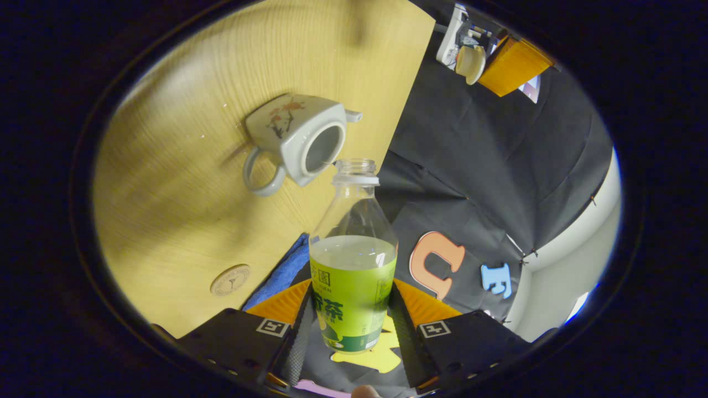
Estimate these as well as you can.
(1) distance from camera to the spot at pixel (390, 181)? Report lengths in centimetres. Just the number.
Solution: 81.0
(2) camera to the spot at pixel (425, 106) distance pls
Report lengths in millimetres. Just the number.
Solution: 715
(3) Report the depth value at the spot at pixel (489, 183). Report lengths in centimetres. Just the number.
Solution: 68.9
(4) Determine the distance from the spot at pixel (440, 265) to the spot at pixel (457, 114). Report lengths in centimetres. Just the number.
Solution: 85.2
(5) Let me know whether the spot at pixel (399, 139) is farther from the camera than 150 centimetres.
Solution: nope
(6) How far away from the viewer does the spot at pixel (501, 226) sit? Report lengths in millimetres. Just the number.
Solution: 852
